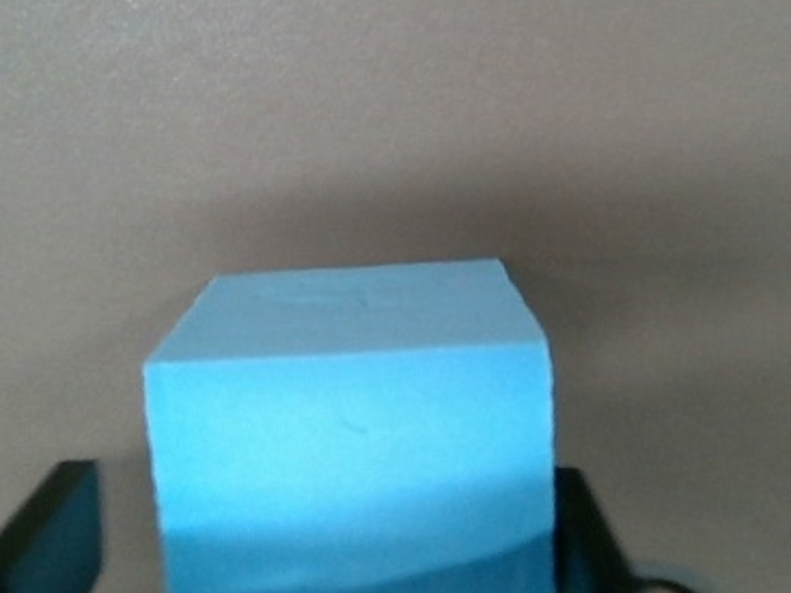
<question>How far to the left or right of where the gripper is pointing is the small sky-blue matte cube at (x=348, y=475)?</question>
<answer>right by 0.2 in</answer>
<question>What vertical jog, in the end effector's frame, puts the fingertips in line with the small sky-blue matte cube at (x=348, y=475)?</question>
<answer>up by 0.9 in</answer>
